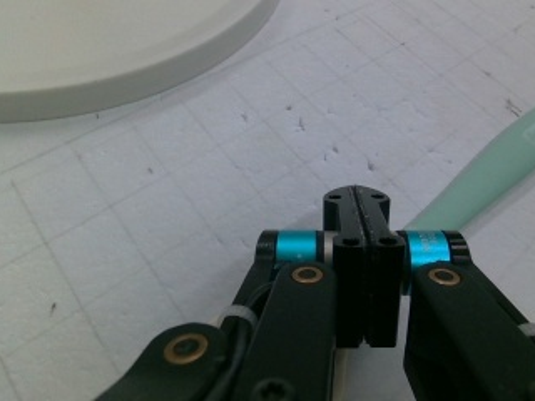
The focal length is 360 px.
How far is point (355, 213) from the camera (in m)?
0.09
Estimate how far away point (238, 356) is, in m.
0.06
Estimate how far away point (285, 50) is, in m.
0.15
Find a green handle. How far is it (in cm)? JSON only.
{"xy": [525, 144], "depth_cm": 14.1}
